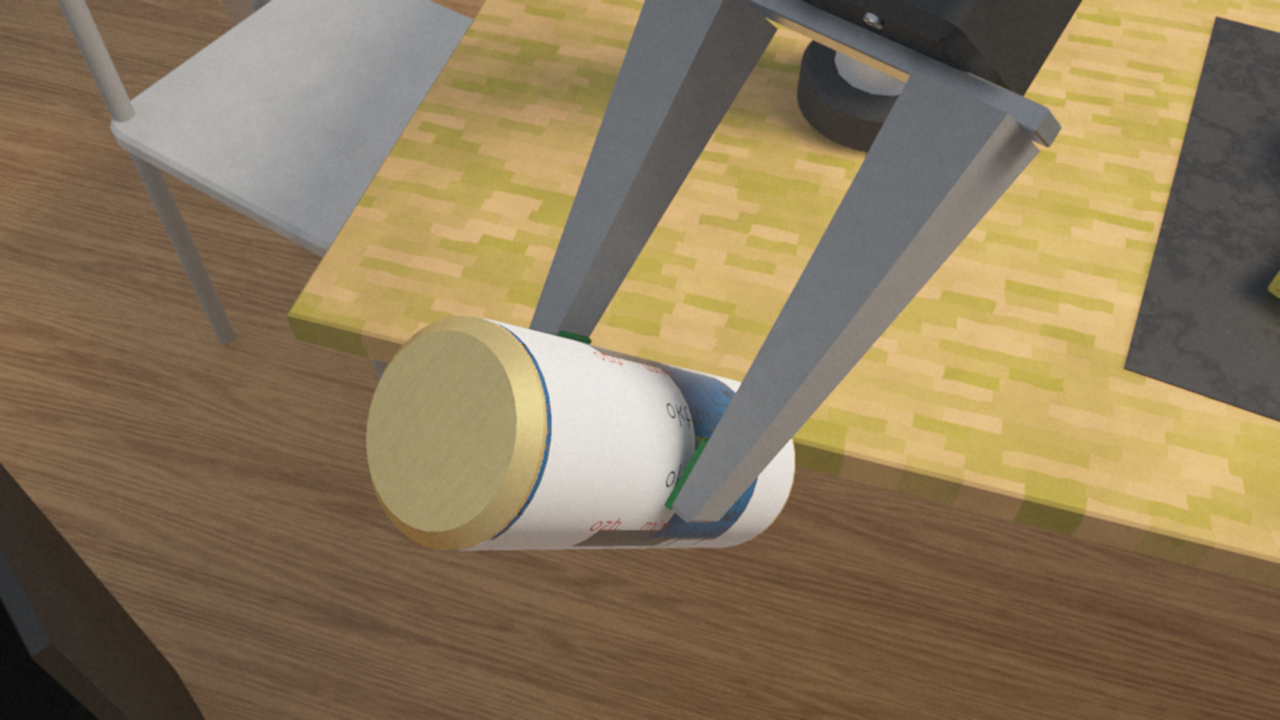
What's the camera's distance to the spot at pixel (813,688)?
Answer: 1465 millimeters.
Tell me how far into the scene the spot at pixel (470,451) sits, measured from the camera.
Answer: 245 millimeters.
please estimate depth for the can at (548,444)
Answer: 241 millimeters.
